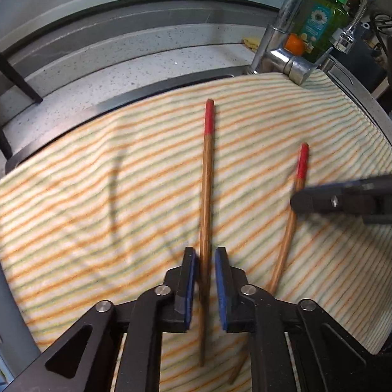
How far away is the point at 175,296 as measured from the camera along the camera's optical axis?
7.3 centimetres

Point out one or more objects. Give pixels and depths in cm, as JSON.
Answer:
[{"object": "striped cloth", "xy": [82, 213], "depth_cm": 11.9}]

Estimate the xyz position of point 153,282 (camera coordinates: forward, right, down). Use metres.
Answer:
(0.111, -0.027, 0.053)

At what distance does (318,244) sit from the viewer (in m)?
0.133

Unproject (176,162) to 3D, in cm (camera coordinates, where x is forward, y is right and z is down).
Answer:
(14.3, -1.4, -2.5)

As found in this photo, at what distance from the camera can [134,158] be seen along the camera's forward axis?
0.139 meters

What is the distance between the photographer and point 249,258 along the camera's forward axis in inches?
4.88

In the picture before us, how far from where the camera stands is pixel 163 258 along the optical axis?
117mm

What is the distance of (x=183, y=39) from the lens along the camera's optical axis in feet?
0.849

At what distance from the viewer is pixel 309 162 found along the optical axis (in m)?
0.161

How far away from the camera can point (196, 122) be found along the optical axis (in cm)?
16.0

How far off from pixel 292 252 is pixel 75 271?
0.155 meters

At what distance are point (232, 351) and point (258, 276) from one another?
0.187ft

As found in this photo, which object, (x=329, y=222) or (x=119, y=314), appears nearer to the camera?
(x=119, y=314)

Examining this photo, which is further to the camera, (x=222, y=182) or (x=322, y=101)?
(x=322, y=101)

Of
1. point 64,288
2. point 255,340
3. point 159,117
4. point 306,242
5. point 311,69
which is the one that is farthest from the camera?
point 311,69

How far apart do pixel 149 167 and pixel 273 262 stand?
0.369ft

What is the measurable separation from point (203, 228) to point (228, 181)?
0.041 meters
